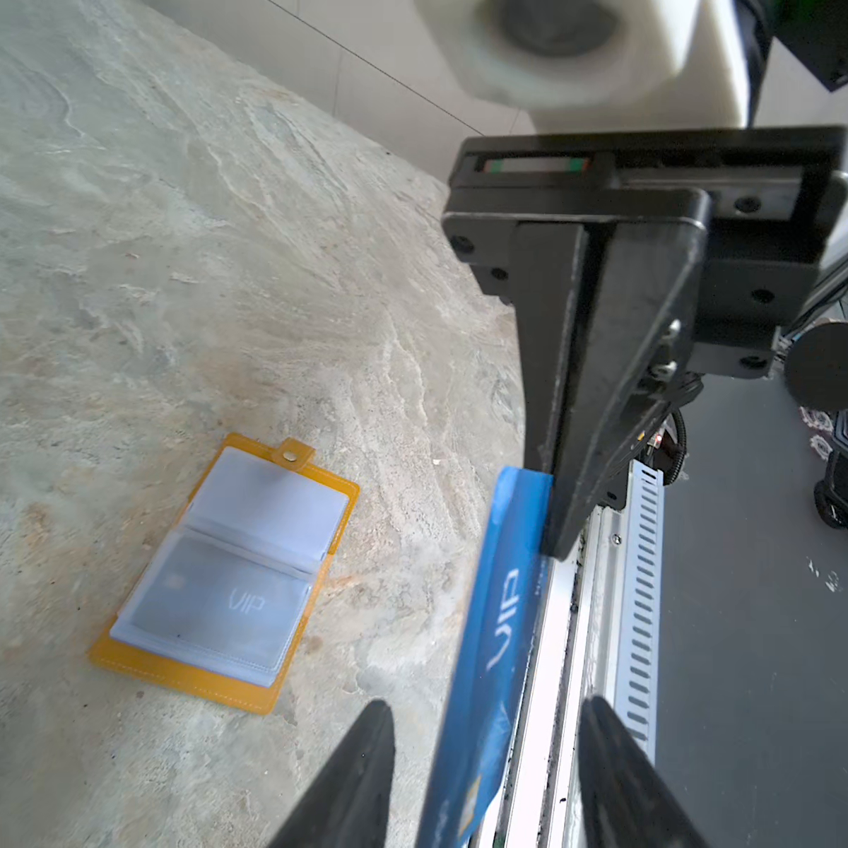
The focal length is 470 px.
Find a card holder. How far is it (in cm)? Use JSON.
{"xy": [183, 676], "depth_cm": 28.0}
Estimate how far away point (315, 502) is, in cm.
35.7
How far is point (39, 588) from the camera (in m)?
0.28
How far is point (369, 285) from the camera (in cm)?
49.7
